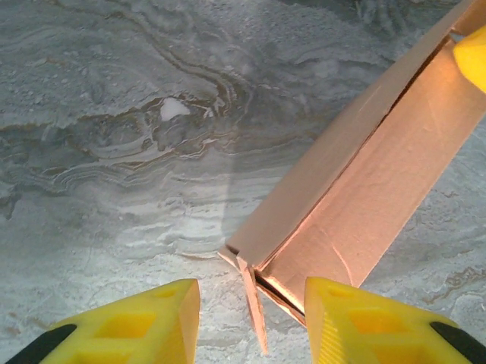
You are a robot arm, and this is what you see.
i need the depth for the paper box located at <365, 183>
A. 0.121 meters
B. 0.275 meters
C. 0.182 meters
A
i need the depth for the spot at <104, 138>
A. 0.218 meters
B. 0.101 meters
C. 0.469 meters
A
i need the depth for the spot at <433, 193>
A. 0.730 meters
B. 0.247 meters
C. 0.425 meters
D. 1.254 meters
B
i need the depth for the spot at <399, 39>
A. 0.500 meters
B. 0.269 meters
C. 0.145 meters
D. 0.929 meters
B
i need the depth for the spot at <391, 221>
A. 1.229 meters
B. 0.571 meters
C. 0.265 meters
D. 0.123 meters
D
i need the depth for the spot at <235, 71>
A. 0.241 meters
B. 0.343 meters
A
